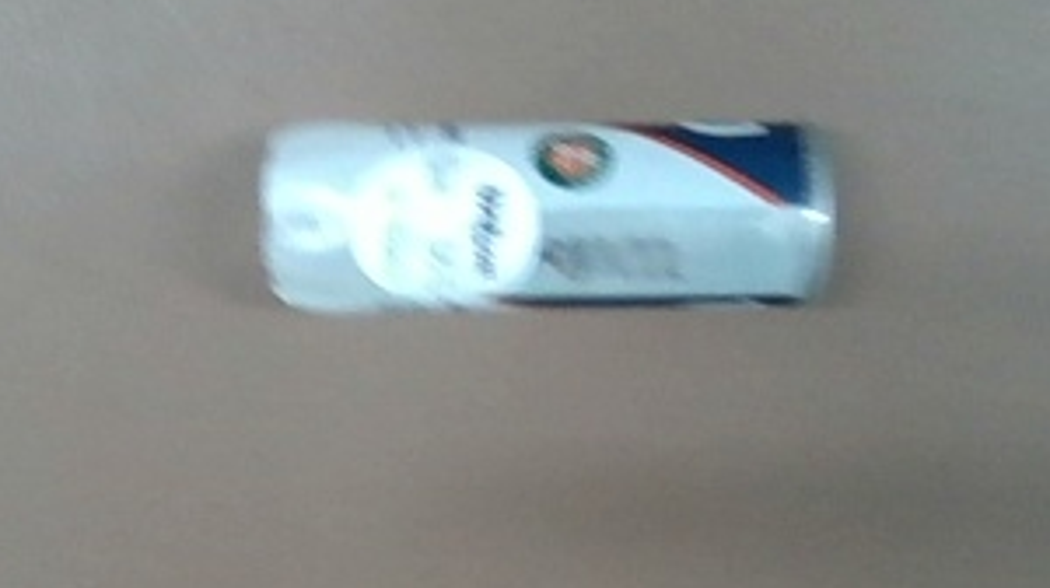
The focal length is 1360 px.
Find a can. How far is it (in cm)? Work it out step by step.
Position in the image: (446, 218)
Edges: (264, 218), (834, 218)
Apparent span = 834 − 264 = 570 px
Actual span ≈ 21.5 cm
Distance = focal length × actual span / apparent span = 1360 × 21.5 / 570 = 51.3 cm
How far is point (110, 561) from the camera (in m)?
0.623
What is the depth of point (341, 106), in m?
0.579
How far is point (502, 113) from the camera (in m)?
0.575
